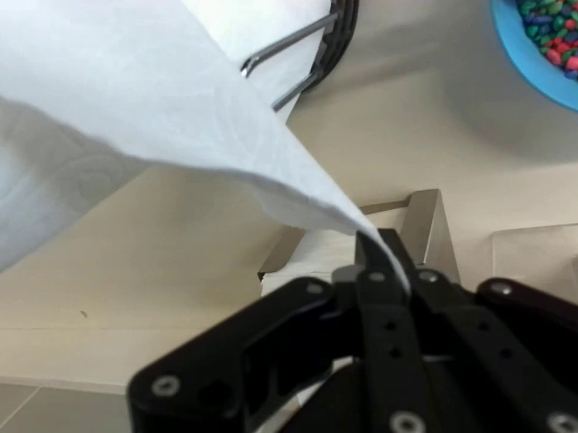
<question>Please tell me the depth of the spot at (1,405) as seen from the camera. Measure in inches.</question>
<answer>The depth is 25.4 in.</answer>
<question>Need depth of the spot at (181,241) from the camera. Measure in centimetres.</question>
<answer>Depth: 54.2 cm.</answer>
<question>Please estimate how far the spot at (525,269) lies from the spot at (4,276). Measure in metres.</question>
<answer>About 0.773 m, straight-line.</answer>
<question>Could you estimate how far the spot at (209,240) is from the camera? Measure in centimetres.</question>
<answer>52.4 cm.</answer>
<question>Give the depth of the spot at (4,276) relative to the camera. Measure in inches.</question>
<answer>It's 29.3 in away.</answer>
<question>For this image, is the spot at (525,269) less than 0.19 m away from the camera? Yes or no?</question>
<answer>No.</answer>
